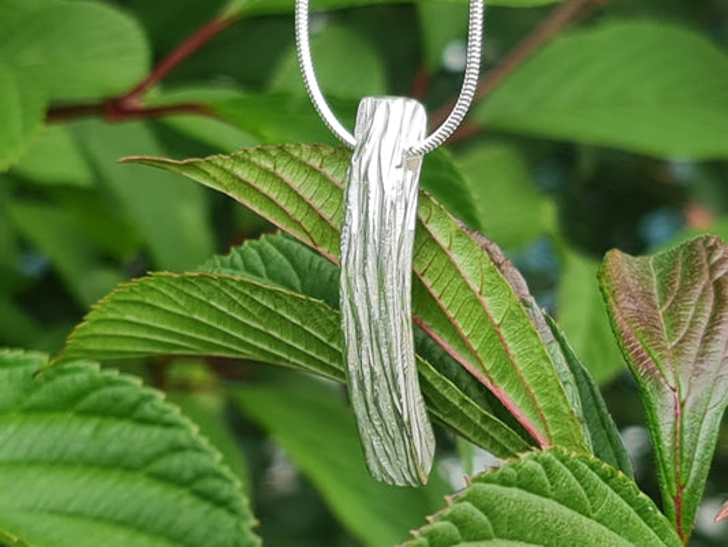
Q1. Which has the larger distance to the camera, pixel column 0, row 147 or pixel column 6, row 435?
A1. pixel column 0, row 147

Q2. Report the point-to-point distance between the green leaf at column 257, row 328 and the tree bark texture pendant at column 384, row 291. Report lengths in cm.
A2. 1.5

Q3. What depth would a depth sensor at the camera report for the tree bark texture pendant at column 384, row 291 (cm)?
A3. 16.8

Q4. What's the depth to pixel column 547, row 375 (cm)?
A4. 16.5

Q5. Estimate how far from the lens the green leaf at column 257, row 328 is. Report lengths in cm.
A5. 17.4

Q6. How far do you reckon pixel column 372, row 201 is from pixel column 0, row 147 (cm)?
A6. 7.2

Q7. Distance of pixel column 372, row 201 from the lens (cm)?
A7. 16.9

